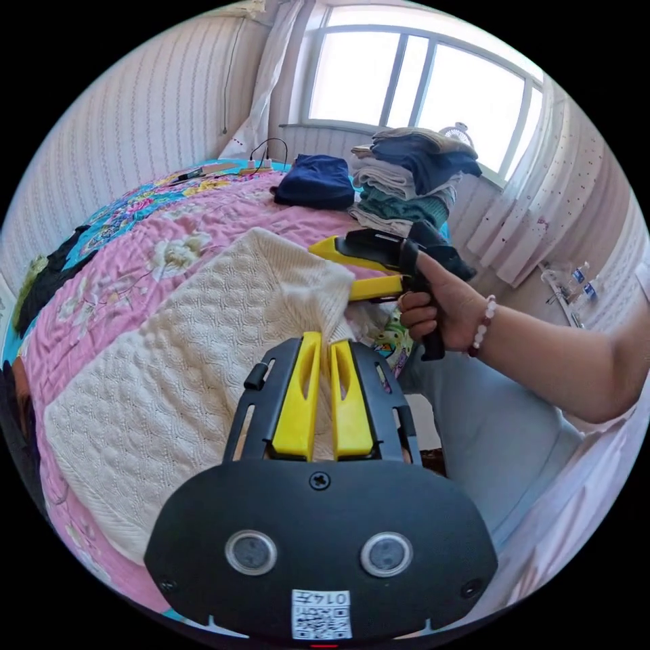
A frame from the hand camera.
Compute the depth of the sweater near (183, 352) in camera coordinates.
approximately 18cm
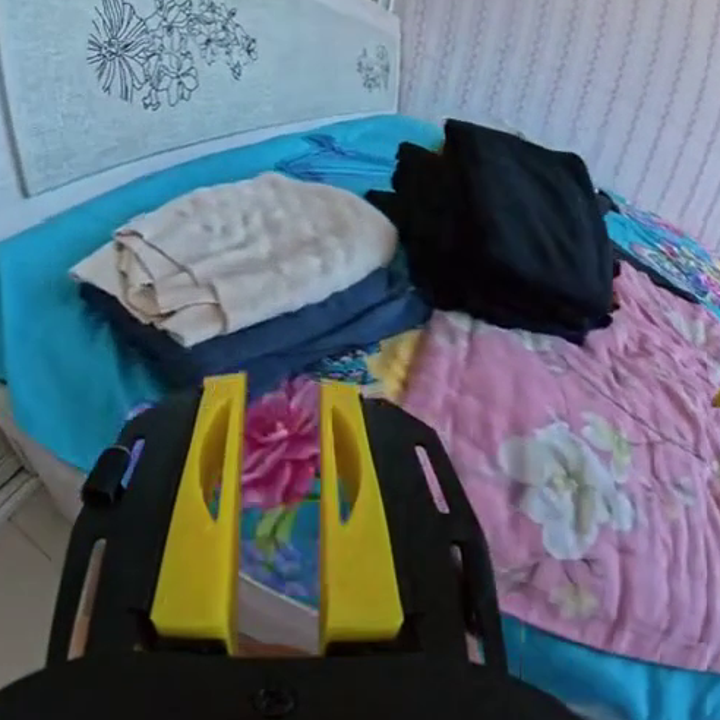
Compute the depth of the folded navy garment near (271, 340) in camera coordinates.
approximately 42cm
